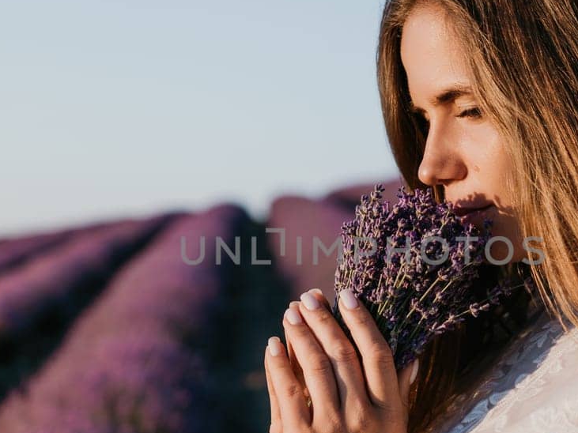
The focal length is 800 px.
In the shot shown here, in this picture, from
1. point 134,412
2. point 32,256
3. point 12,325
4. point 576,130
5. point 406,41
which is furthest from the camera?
point 32,256

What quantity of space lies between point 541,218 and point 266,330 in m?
9.55

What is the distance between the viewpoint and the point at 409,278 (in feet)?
4.28

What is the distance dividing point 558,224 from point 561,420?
11.2 inches

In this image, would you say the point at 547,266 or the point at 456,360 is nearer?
the point at 547,266

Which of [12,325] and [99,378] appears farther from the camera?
[12,325]

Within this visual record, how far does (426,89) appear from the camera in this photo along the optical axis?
1.34m

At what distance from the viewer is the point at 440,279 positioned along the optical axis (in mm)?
1317

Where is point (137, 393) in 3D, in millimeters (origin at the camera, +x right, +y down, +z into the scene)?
(-998, 1181, 5397)

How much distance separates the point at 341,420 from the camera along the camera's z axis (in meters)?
1.15

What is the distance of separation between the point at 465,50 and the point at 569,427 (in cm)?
59

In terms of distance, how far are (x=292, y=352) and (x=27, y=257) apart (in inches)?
760

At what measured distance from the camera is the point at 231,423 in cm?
658

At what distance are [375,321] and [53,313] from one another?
10.6m

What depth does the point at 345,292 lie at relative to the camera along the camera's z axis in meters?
1.22

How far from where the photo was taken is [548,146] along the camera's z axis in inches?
45.9

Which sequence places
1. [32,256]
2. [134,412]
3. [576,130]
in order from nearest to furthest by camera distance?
1. [576,130]
2. [134,412]
3. [32,256]

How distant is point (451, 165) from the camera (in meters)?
1.33

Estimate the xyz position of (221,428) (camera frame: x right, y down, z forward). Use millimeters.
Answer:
(-485, 1540, 5828)

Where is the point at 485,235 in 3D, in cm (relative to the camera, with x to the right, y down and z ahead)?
(32, 3, 129)

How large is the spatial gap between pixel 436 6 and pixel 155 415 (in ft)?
13.8

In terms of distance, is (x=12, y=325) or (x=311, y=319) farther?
(x=12, y=325)

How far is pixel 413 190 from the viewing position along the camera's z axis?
4.97ft
